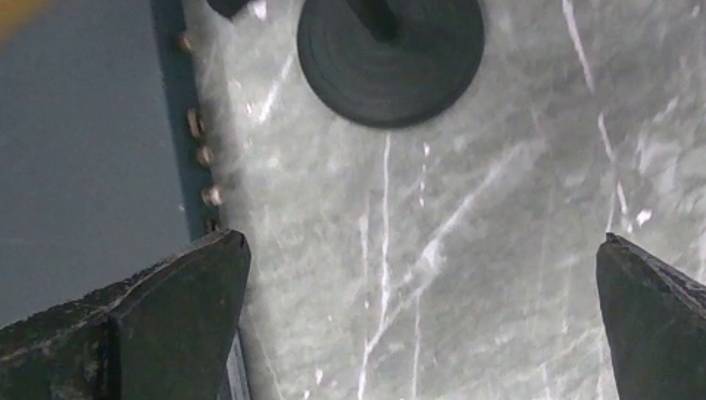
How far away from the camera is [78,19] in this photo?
374 millimetres

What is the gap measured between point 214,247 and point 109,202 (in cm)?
25.1

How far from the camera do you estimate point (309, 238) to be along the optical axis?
0.38 metres

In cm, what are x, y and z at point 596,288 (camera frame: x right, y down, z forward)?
(13.6, 5.0, 34.2)

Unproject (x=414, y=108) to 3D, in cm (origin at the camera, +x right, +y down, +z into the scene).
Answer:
(3.5, -5.2, 35.6)

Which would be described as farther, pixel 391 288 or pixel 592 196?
pixel 391 288

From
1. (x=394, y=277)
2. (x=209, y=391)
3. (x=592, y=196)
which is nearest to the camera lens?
(x=209, y=391)

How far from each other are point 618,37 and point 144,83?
266mm

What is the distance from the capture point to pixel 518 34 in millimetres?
357

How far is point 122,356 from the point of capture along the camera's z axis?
10.0 centimetres

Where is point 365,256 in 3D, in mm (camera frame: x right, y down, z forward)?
(8, 33, 374)

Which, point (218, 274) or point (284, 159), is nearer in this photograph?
point (218, 274)

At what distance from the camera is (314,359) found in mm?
379

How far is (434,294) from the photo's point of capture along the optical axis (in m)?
0.36

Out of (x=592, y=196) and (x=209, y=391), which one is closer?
(x=209, y=391)

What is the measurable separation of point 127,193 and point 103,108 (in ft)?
0.16

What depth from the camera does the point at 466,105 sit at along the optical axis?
1.192 ft

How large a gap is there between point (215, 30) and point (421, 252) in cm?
18.6

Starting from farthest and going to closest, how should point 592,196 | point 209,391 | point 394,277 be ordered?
point 394,277 → point 592,196 → point 209,391

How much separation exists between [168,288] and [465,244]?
26.5 centimetres

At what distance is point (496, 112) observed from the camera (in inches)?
14.12

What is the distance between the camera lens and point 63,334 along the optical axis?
0.09m

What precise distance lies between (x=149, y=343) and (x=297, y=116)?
0.950 ft
